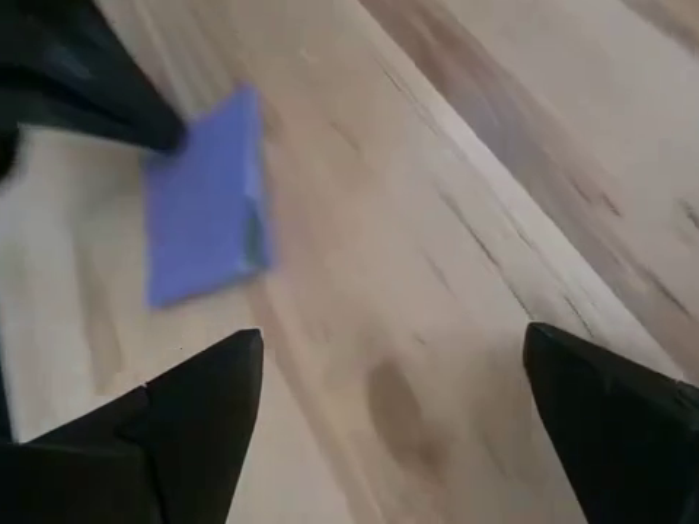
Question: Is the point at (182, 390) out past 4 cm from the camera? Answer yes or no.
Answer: Yes.

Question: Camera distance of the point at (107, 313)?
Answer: 24.0 cm.

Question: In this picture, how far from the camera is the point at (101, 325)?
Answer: 24.3 cm.

